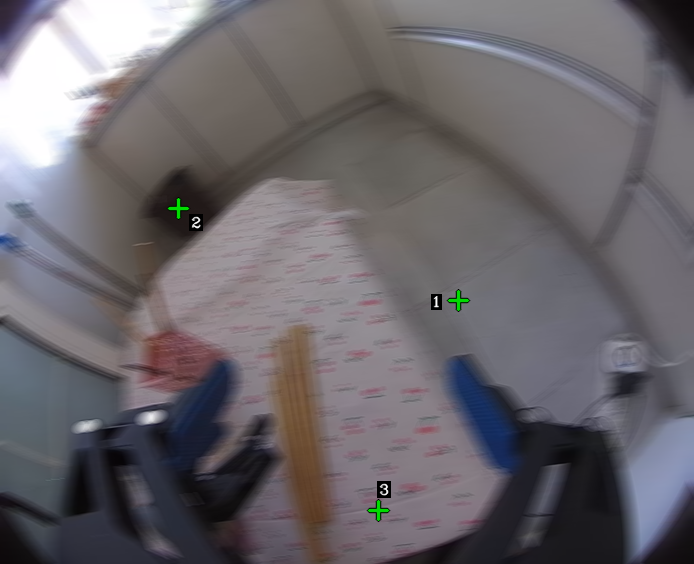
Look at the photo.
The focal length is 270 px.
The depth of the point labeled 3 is 19.1 cm.
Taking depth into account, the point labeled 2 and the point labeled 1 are 99.6 cm apart.
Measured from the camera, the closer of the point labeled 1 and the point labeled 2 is the point labeled 1.
